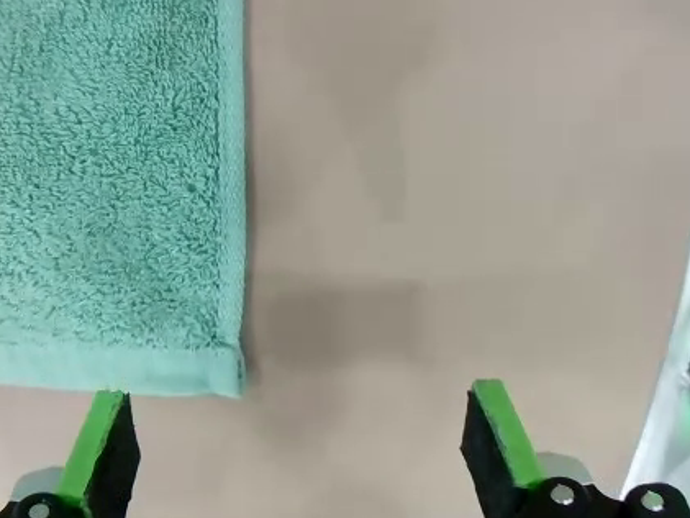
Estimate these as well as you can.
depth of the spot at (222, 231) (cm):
17
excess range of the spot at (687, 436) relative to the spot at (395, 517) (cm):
18
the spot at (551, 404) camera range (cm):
20
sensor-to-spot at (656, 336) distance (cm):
20
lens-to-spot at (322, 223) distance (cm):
17
